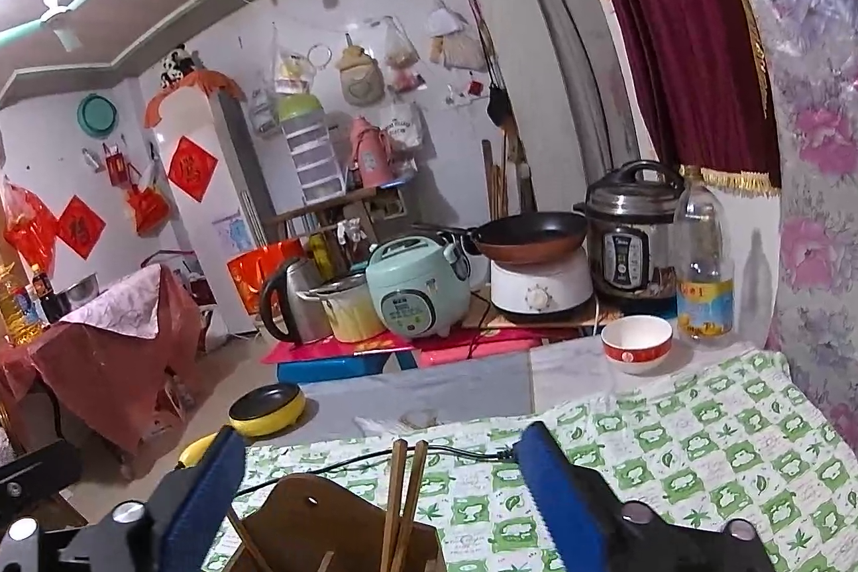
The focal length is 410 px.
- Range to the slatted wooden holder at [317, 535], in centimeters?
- Roughly 23.4 centimeters.
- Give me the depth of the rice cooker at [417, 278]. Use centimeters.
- Estimated at 82.1 centimeters.
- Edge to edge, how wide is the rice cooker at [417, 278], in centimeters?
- Approximately 21.7 centimeters.
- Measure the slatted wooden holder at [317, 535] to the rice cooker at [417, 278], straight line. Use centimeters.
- Around 63.8 centimeters, point to point.
